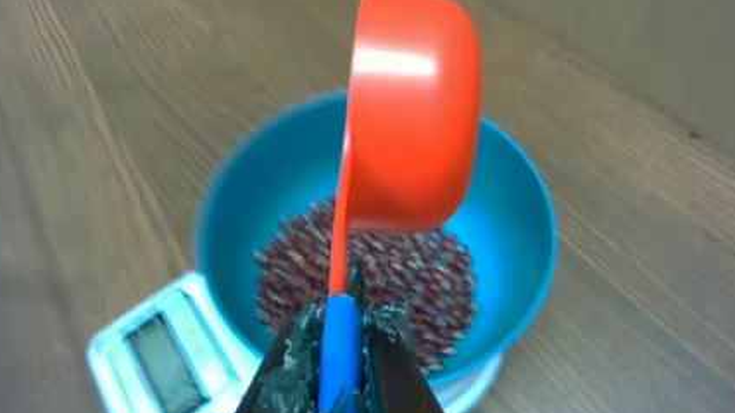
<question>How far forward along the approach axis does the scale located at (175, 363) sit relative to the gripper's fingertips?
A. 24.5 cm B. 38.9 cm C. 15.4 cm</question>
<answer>C.</answer>
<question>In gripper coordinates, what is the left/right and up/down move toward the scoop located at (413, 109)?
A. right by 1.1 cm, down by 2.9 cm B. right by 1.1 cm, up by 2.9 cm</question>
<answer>B.</answer>
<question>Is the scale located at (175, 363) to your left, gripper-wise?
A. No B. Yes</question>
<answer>B.</answer>
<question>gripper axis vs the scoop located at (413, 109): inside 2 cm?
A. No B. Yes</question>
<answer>A.</answer>
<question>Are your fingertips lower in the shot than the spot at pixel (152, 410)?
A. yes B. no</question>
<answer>B.</answer>
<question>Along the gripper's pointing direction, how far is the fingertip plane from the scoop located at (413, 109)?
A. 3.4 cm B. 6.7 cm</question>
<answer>A.</answer>
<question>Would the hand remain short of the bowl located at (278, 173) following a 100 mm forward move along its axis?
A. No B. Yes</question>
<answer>B.</answer>
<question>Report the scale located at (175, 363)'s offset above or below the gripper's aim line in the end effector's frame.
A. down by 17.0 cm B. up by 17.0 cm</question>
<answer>A.</answer>
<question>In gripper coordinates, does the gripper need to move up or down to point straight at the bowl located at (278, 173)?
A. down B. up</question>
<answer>A.</answer>
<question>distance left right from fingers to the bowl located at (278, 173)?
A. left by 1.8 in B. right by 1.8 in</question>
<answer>A.</answer>
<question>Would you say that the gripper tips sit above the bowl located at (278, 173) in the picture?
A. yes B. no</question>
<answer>B.</answer>
